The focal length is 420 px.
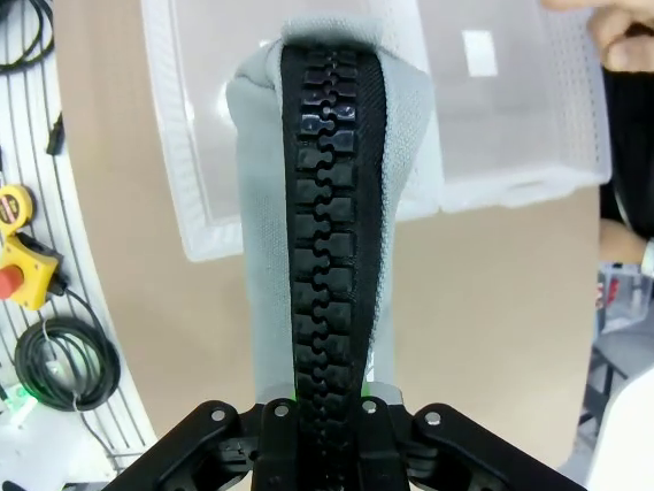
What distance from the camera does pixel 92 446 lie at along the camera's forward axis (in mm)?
536

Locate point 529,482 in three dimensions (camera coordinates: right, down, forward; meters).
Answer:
(0.044, 0.052, 0.074)

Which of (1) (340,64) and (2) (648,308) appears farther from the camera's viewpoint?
(2) (648,308)

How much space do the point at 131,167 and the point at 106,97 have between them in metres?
0.074

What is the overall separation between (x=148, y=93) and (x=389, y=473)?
0.378m

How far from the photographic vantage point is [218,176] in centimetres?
37.8

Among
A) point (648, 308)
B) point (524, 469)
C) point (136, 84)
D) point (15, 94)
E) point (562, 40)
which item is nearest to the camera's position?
point (524, 469)

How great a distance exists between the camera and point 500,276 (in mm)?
457

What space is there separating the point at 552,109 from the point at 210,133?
0.373 m

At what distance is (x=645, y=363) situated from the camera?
1.634 meters

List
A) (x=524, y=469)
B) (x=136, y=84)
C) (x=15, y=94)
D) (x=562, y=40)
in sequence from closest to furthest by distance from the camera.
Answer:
1. (x=524, y=469)
2. (x=136, y=84)
3. (x=562, y=40)
4. (x=15, y=94)

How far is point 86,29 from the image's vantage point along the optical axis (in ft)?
1.058

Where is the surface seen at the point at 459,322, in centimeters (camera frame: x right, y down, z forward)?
(15.2, 8.9, 46.1)

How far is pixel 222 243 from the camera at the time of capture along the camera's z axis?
329 millimetres

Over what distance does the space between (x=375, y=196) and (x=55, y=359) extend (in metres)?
0.604

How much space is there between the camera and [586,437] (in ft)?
4.964

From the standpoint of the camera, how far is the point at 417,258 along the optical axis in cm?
43.3

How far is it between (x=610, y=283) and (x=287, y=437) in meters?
1.992

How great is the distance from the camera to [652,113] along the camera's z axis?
15.97 inches

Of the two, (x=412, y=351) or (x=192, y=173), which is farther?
(x=412, y=351)

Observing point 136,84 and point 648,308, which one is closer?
point 136,84

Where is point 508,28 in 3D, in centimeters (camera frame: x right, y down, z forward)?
(20.0, -24.0, 39.0)

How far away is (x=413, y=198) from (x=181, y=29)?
0.266 meters
